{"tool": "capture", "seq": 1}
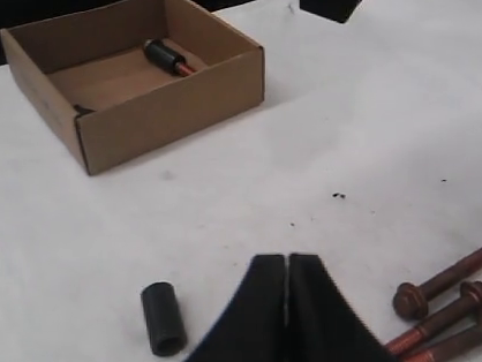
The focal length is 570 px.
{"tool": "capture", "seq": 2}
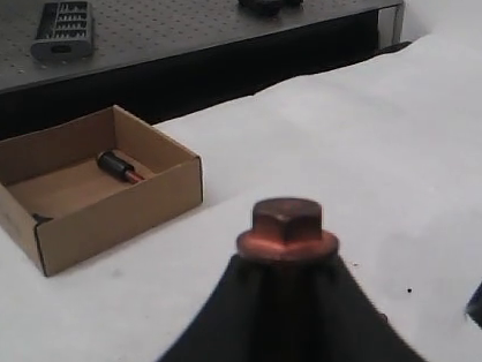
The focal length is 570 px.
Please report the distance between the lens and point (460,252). 18.3 inches
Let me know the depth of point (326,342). 3.5 inches
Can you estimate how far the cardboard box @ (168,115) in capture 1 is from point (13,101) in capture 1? 5.5 inches
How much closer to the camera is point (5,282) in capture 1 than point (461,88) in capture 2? 16.6 inches
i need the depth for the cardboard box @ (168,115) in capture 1 15.7 inches
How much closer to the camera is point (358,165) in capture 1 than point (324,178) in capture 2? 6.8 inches
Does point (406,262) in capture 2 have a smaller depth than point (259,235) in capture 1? no
